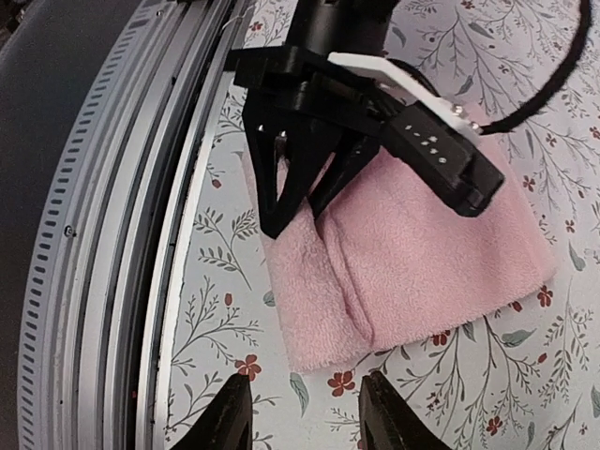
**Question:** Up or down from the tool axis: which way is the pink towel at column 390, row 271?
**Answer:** down

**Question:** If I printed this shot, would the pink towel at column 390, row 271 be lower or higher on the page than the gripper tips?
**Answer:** higher

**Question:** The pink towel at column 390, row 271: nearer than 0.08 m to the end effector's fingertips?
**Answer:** no

